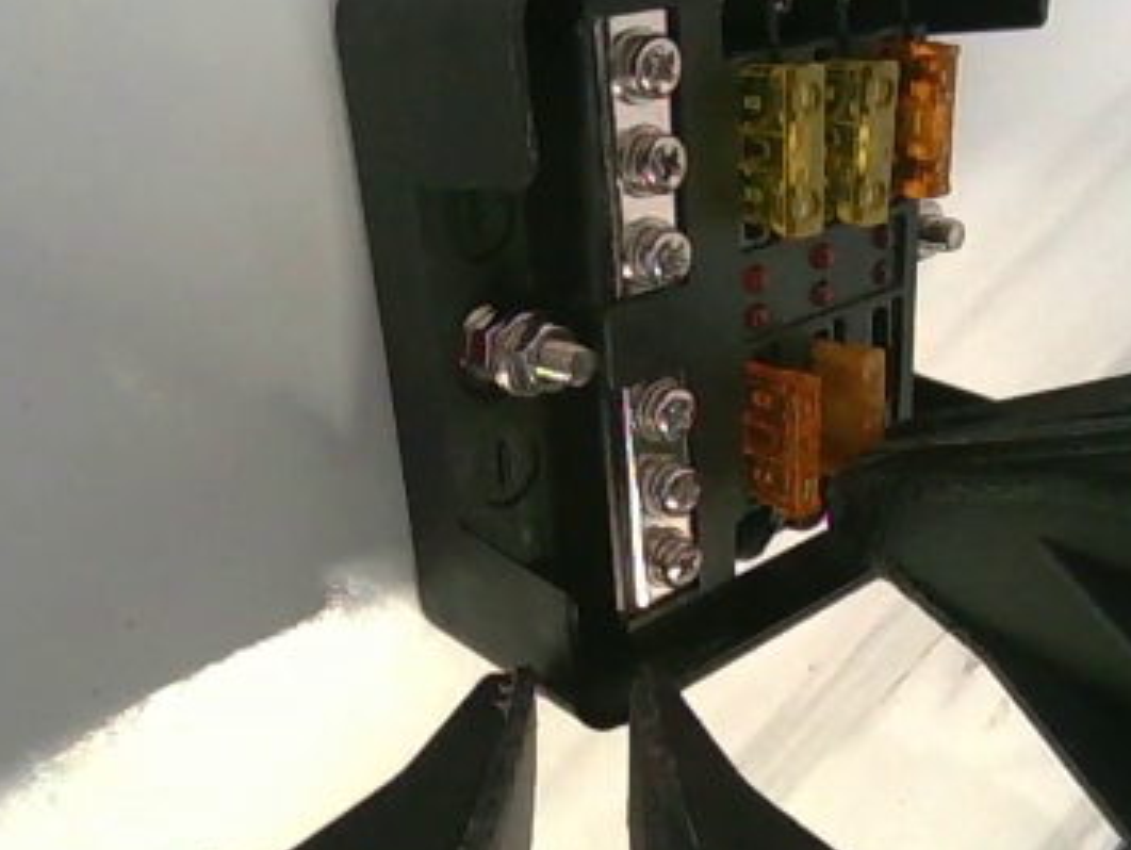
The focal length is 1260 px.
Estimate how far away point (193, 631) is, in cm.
14.7
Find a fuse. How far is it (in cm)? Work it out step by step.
Position in the image: (781, 91)
Opposite edges: (782, 65), (782, 234)
Size in pixels = 234 - 65 = 169 px
Physical size ≈ 1.8 cm
Depth = focal length * physical size / size in pixels = 1260 * 1.8 / 169 = 13.4 cm
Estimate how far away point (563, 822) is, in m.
0.200
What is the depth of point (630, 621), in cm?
15.0
